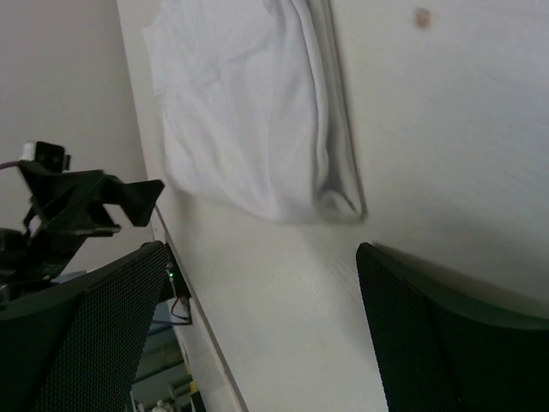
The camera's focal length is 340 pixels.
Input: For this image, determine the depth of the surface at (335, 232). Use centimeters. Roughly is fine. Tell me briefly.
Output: I'd estimate 17 cm.
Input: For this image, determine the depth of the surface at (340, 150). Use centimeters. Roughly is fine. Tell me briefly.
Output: I'd estimate 14 cm.
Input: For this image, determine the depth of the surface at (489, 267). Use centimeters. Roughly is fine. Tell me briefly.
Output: I'd estimate 10 cm.
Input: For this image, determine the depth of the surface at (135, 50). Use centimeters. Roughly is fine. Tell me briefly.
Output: I'd estimate 56 cm.
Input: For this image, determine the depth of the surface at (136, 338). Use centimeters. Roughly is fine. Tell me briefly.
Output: I'd estimate 12 cm.
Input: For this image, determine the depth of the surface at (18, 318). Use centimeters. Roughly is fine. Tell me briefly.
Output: I'd estimate 7 cm.
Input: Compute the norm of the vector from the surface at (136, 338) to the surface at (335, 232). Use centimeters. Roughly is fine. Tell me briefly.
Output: 10 cm
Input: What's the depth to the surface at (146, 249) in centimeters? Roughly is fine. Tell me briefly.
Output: Somewhere near 13 cm.
